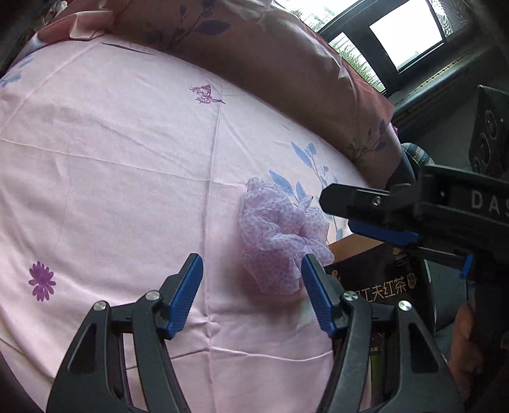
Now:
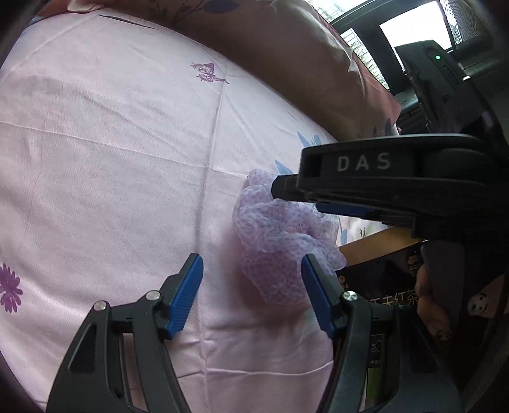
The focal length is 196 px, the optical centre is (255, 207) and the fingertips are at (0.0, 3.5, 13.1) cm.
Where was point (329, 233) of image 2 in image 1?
[318, 232]
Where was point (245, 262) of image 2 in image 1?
[245, 258]
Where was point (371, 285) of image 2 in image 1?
[361, 276]
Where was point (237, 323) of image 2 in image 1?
[238, 309]
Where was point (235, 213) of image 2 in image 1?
[239, 216]
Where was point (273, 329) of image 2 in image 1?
[271, 316]
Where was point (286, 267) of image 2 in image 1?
[280, 262]
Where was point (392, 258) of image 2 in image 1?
[379, 252]
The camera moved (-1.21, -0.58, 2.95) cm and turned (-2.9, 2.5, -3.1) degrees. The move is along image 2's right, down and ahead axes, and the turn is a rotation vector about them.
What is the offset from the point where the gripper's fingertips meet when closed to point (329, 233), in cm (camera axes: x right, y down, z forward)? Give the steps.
In image 1: (318, 232)
Lens distortion: small
With the camera's turn undone = (318, 232) rotated by (2.9, -2.5, 3.1) degrees = (307, 225)
Parallax in x = 307 − 329 = -22 px
Pixels from centre = 307 − 255 = 52 px
Depth = (focal length × move right − pixels from centre × move ahead) ÷ parallax = (196 × (-1.21) − 52 × 2.95) ÷ (-22) = (-237.16 − 153.4) ÷ (-22) = -390.56 ÷ (-22) = 17.8 cm
Right of the camera ≈ 7.1 cm
Down from the camera ≈ 2.5 cm
Offset = (right, down, depth) − fingertips = (7.1, 2.5, 17.8) − (0.0, 3.5, 13.1) = (7.1, -1.0, 4.7) cm
Would the fingertips close on that exact spot? no
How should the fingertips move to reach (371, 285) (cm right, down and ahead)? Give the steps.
In image 1: (361, 276)
Lens distortion: too large to triangulate
Estimated depth ≈ 15.8 cm
Right of the camera ≈ 11.6 cm
Down from the camera ≈ 7.7 cm
Offset = (right, down, depth) − fingertips = (11.6, 7.7, 15.8) − (0.0, 3.5, 13.1) = (11.6, 4.2, 2.7) cm
Would the fingertips close on that exact spot? no
